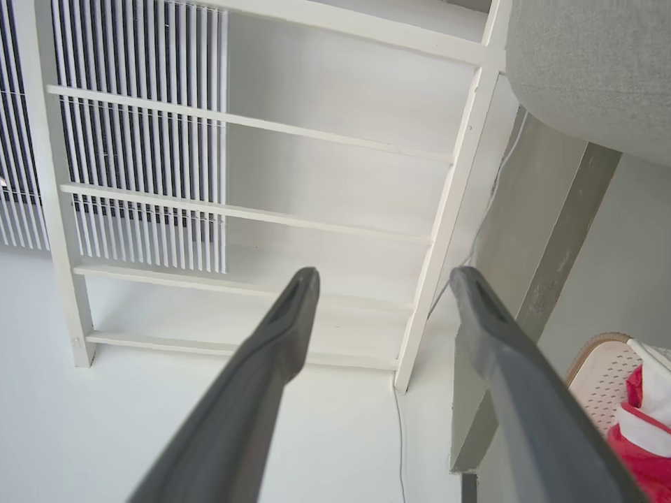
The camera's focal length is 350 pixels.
<question>Guess how far pixel (574, 369) is from the lens. [millimetres]</question>
<answer>431 mm</answer>
<question>Where along the depth axis is pixel (10, 244), counting from the camera in millimetres?</question>
<answer>1070 mm</answer>
<question>What's the depth of pixel (54, 249) in this frame in millimetres?</question>
<answer>835 mm</answer>
<question>Pixel (313, 251): more than 400 mm from the lens or not? Yes or no?</question>
<answer>yes</answer>
